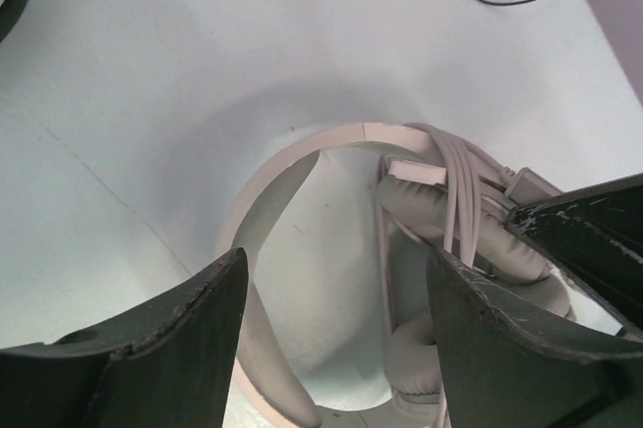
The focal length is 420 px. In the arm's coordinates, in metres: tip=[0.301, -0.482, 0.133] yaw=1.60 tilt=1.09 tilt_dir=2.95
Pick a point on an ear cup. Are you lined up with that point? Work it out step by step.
Ear cup: pixel (413, 201)
Where the gripper would land if lowered vertically: (266, 265)
Gap right in the picture: about 0.065 m
Gap up in the picture: about 0.032 m
Picture right, in the arm's axes = (cos(yaw), sin(yaw)) = (cos(1.60), sin(1.60)) = (-0.029, 1.000)
Picture up, in the arm's axes = (-sin(yaw), cos(yaw)) = (-1.000, -0.029)
Move = gap right * picture right + gap up * picture up = 0.065 * (-0.029, 1.000) + 0.032 * (-1.000, -0.029) = (-0.034, 0.064) m
New position = tip + move = (0.301, -0.482) + (-0.034, 0.064) = (0.267, -0.418) m
Length of the move = sqrt((-0.034)^2 + 0.064^2) = 0.072 m
Lined up (within 0.02 m)? 0.072 >= 0.02, so no
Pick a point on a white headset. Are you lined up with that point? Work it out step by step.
White headset: pixel (447, 188)
Where the gripper would land if lowered vertically: (266, 265)
Gap right in the picture: about 0.070 m
Gap up in the picture: about 0.035 m
Picture right, in the arm's axes = (cos(yaw), sin(yaw)) = (cos(1.60), sin(1.60)) = (-0.029, 1.000)
Picture up, in the arm's axes = (-sin(yaw), cos(yaw)) = (-1.000, -0.029)
Move = gap right * picture right + gap up * picture up = 0.070 * (-0.029, 1.000) + 0.035 * (-1.000, -0.029) = (-0.037, 0.069) m
New position = tip + move = (0.301, -0.482) + (-0.037, 0.069) = (0.264, -0.413) m
Length of the move = sqrt((-0.037)^2 + 0.069^2) = 0.078 m
Lined up (within 0.02 m)? 0.078 >= 0.02, so no
